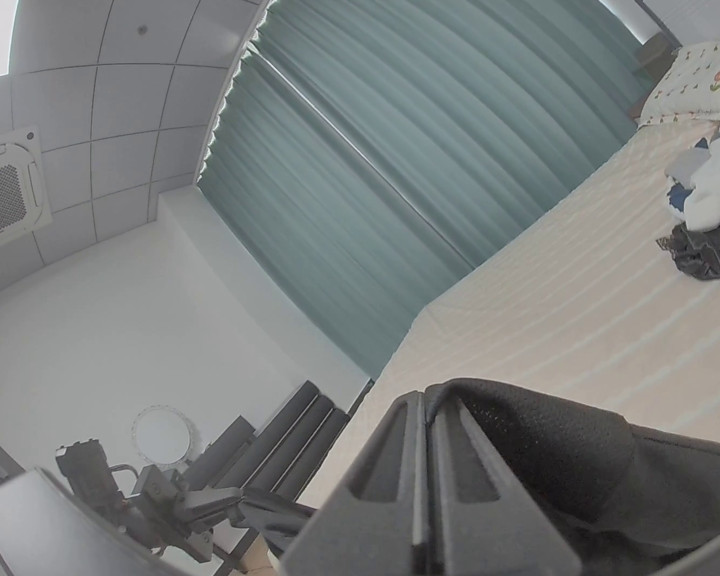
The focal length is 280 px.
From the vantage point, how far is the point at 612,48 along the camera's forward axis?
2.415ft

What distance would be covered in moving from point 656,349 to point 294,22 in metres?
2.555

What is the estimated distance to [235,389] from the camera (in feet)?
7.580

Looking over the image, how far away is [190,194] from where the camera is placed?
275.8cm

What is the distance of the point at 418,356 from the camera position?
1093 mm

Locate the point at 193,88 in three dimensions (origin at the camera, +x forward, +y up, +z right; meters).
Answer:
(1.842, 1.546, -1.463)

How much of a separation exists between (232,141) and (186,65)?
80.1cm

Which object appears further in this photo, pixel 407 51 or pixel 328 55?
pixel 328 55

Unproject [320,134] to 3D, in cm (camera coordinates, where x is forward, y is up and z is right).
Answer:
(183.9, 107.8, -31.8)

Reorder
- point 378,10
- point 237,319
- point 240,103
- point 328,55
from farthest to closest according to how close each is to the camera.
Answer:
point 237,319
point 240,103
point 328,55
point 378,10

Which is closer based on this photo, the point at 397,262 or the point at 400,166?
the point at 400,166

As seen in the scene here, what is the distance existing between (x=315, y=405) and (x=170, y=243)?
2090mm

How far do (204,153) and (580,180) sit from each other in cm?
327.0

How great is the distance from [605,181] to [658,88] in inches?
19.25

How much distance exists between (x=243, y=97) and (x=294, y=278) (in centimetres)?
167.8

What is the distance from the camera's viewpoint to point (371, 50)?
138.3 cm

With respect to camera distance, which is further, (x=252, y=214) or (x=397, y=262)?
(x=252, y=214)

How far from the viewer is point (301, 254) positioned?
2467 mm

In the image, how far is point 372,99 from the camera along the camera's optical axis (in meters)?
1.542

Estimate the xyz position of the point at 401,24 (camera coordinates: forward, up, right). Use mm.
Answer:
(1218, 1558, 172)

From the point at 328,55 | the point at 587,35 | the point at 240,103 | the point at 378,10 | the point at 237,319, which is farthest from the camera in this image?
the point at 237,319

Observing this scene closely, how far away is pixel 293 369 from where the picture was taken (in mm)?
2532

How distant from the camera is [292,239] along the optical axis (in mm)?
2445
